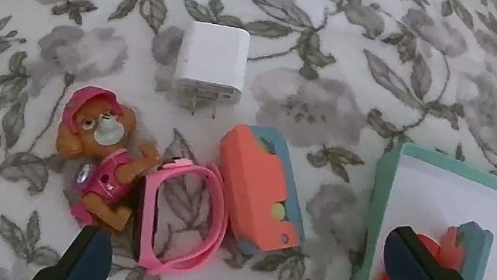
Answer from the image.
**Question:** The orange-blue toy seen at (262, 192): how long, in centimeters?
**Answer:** 6.7 centimeters end to end.

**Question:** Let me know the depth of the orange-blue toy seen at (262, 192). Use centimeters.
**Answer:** Somewhere near 18.9 centimeters.

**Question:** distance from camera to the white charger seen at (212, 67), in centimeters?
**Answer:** Estimated at 20.9 centimeters.

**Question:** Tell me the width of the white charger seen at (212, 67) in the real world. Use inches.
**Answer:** Around 1.6 inches, I'd say.

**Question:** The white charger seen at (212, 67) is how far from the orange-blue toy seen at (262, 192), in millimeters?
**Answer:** Straight line: 77 millimeters.

